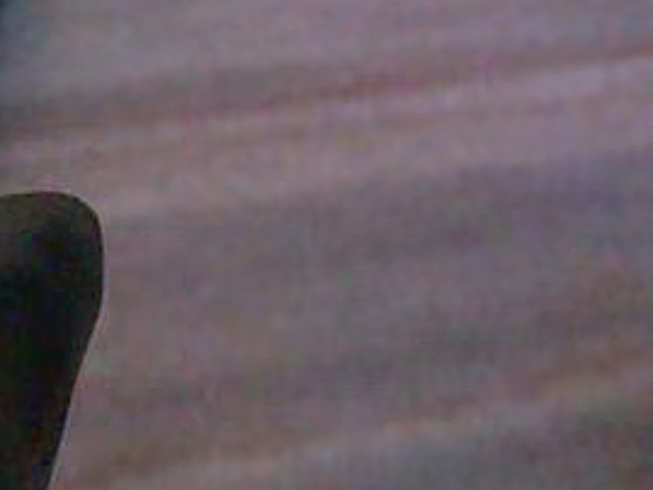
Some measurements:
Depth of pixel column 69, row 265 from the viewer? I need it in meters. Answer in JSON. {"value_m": 0.092}
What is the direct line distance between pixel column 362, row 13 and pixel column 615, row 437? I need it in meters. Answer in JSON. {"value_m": 0.082}
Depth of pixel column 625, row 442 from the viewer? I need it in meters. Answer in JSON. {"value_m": 0.112}
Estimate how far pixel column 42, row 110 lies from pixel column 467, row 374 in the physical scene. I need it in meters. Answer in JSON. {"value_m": 0.079}
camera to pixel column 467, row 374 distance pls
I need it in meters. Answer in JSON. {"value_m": 0.119}
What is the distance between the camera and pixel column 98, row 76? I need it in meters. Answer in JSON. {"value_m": 0.157}
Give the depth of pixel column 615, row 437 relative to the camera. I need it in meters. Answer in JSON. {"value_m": 0.112}
